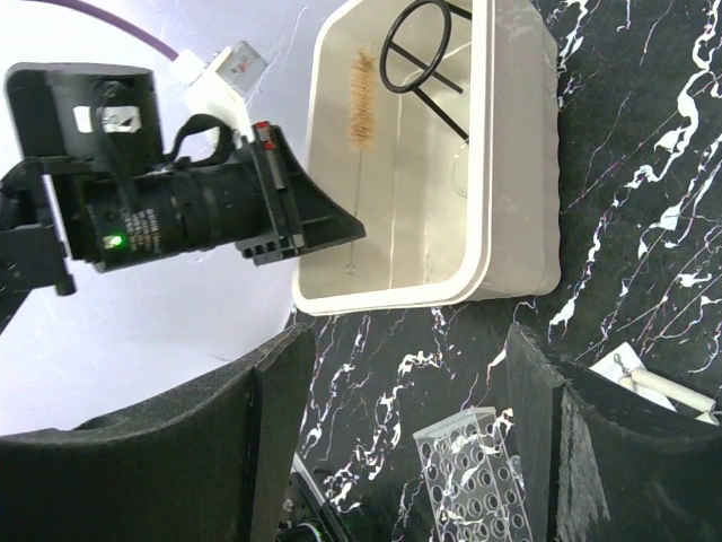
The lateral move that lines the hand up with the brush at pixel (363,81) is 5.8 cm left.
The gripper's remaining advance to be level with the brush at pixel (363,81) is 39.4 cm.
